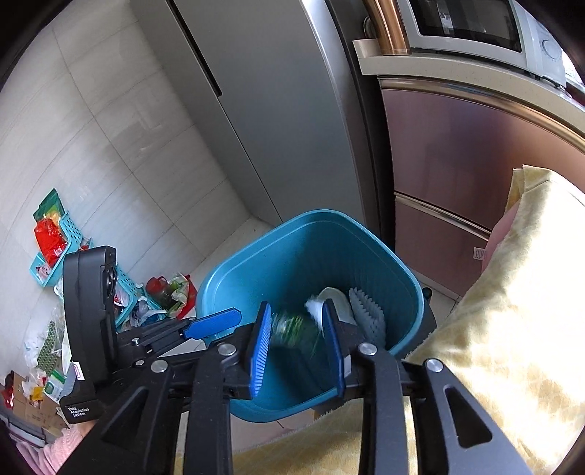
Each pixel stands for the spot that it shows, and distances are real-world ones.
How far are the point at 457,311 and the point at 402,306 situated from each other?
7.7 cm

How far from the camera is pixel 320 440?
0.277 feet

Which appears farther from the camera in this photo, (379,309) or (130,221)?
(130,221)

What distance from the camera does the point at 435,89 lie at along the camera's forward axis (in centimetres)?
26.8

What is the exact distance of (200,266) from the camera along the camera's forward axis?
53.98 inches

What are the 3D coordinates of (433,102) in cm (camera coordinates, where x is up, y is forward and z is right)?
(28.8, 29.4, 26.5)

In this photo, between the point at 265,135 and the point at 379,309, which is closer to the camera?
the point at 379,309

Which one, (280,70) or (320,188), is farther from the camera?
(320,188)

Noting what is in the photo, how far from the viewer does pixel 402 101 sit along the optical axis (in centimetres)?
34.4

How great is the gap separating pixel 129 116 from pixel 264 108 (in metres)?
0.798

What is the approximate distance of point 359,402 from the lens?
100 millimetres

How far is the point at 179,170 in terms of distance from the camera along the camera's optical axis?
3.416 feet

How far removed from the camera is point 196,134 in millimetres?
1003

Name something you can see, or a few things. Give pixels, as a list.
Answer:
- yellow cloth (512, 292)
- blurred green plastic bottle (294, 331)

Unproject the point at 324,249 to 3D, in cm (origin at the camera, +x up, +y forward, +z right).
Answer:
(0.5, 28.7, 3.9)

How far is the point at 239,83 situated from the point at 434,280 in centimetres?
89.5

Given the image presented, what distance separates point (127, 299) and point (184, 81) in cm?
108.7

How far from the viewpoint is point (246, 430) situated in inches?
28.27
